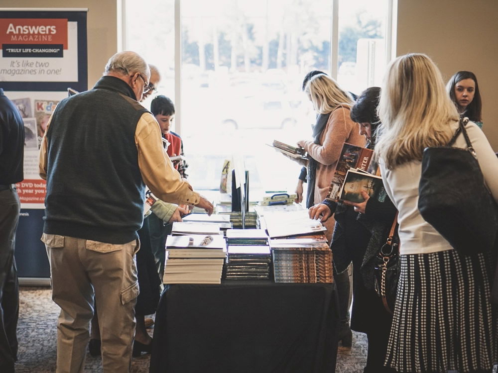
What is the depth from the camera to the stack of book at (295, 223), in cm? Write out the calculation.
Edges: (266, 230), (322, 224)
Physical size across the line of sight ≈ 26.0 cm
Apparent size = sqrt((322 - 266)^2 + (230 - 224)^2) = 56 px
Focal length ≈ 500 px
Distance = focal length * physical size / apparent size = 500 * 26.0 / 56 = 232.1 cm
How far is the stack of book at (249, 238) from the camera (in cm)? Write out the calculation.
Edges: (225, 237), (267, 237)
Physical size across the line of sight ≈ 17.9 cm
Apparent size = 267 - 225 = 42 px
Distance = focal length * physical size / apparent size = 500 * 17.9 / 42 = 213.1 cm
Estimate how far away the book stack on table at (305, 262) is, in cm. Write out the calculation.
Edges: (271, 259), (331, 259)
Physical size across the line of sight ≈ 23.5 cm
Apparent size = 331 - 271 = 60 px
Distance = focal length * physical size / apparent size = 500 * 23.5 / 60 = 195.8 cm
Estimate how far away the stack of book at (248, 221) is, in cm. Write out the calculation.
Edges: (229, 219), (256, 219)
Physical size across the line of sight ≈ 14.2 cm
Apparent size = 256 - 229 = 27 px
Distance = focal length * physical size / apparent size = 500 * 14.2 / 27 = 263.0 cm
